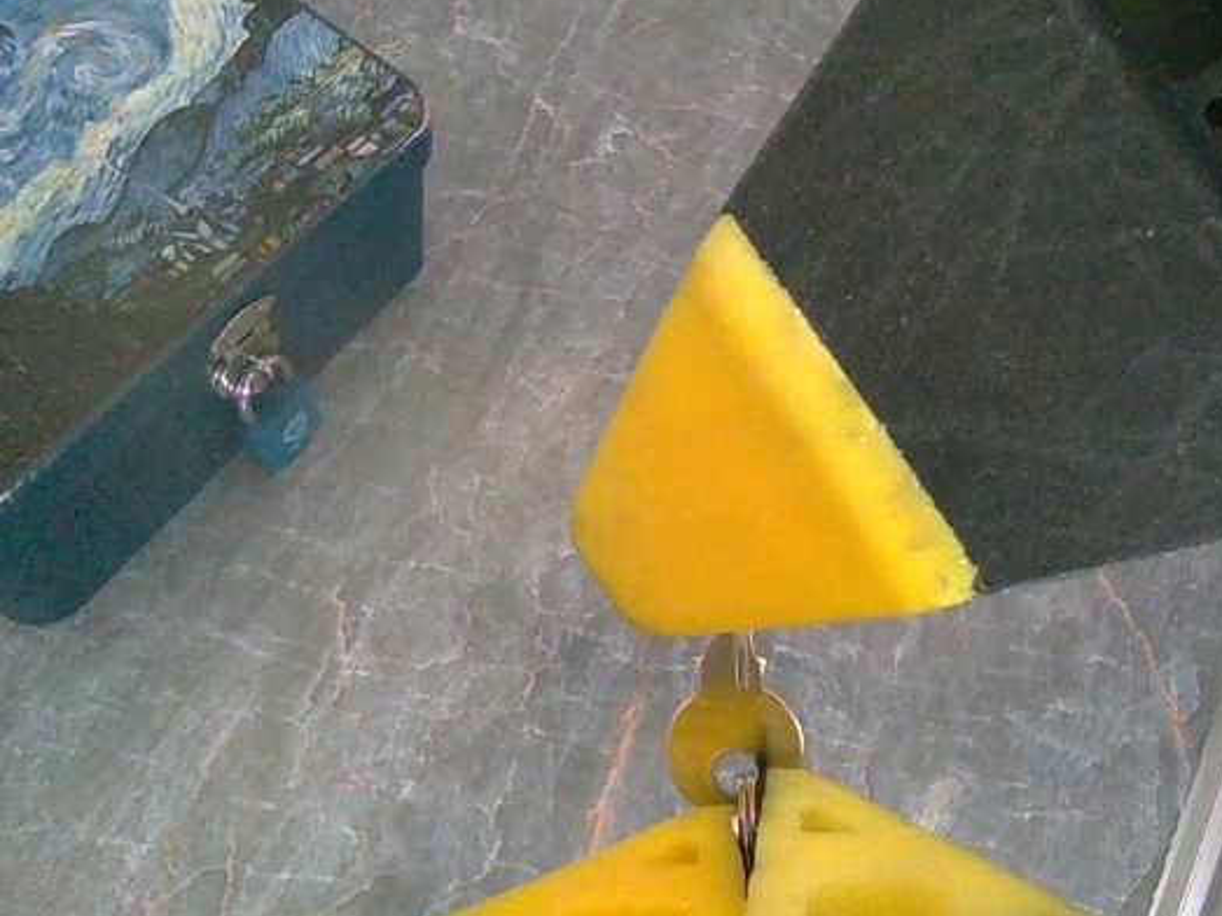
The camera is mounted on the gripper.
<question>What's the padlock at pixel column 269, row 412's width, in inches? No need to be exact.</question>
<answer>1 in, roughly.</answer>
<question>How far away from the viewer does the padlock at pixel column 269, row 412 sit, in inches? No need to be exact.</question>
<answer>Its depth is about 10 in.</answer>
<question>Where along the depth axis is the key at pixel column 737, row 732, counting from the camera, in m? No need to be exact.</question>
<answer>Roughly 0.10 m from the viewpoint.</answer>
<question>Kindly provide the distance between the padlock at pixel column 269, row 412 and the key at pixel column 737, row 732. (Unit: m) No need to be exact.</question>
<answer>roughly 0.22 m</answer>
